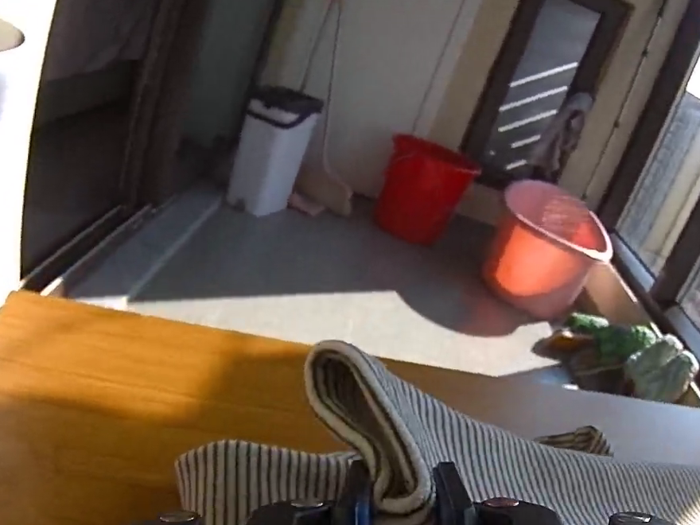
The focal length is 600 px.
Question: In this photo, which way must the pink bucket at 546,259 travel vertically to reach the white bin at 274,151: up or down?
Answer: up

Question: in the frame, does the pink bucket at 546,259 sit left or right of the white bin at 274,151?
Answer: right

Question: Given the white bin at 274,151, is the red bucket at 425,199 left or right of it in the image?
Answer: right

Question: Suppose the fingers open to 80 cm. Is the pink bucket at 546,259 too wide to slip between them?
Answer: No.

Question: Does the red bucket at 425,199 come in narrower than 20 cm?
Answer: No.

